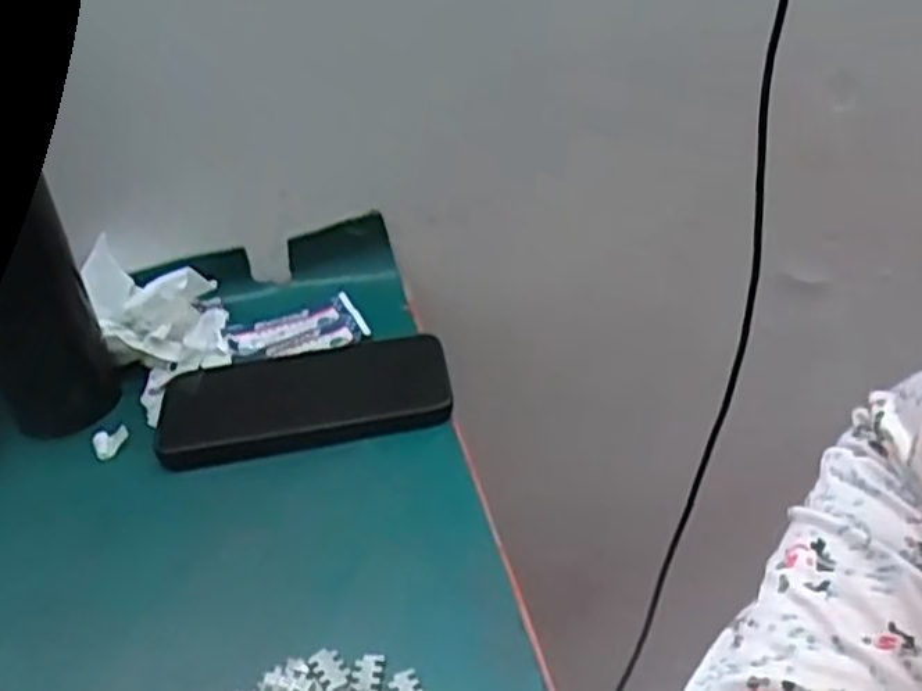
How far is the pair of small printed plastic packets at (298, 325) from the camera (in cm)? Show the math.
Edges: (231, 356), (362, 314)
True span ~ 9.0 cm
Span in the image = sqrt((362 - 231)**2 + (356 - 314)**2) = 138 px
Focal length ~ 910 px
Distance = focal length * true span / span in the image = 910 * 9.0 / 138 = 59.3 cm
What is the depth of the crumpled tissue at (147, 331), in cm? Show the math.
Edges: (101, 234), (154, 427)
True span ~ 12.7 cm
Span in the image = sqrt((154 - 101)**2 + (427 - 234)**2) = 200 px
Distance = focal length * true span / span in the image = 910 * 12.7 / 200 = 57.8 cm
